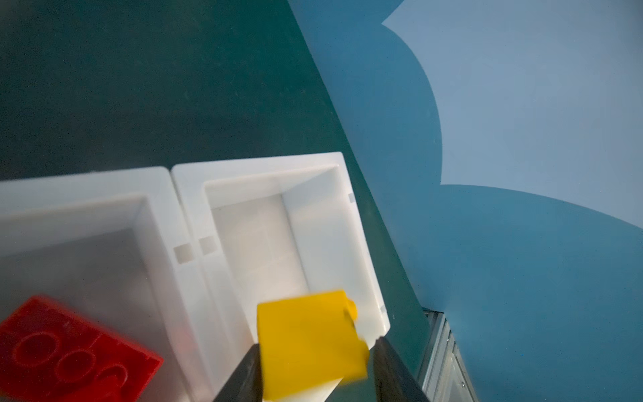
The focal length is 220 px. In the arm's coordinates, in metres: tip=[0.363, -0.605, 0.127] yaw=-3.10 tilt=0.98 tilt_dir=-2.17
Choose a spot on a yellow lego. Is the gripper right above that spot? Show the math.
Yellow lego: pixel (305, 350)
Spot straight below the gripper: (314, 350)
Offset right in the image: about -0.008 m
Offset up in the image: about 0.002 m
Image right, in the arm's axes = (cos(yaw), sin(yaw)) = (cos(-3.10), sin(-3.10)) = (-0.999, -0.042)
Image up, in the arm's axes = (-sin(yaw), cos(yaw)) = (0.042, -0.999)
Move = offset right * image right + offset up * image up = -0.008 * (-0.999, -0.042) + 0.002 * (0.042, -0.999) = (0.008, -0.002) m
Target = tip + move = (0.363, -0.605) + (0.008, -0.002) = (0.371, -0.607) m
Distance to move = sqrt(0.008^2 + (-0.002)^2) = 0.008 m
Lined up (within 0.02 m)? 0.008 < 0.02, so yes
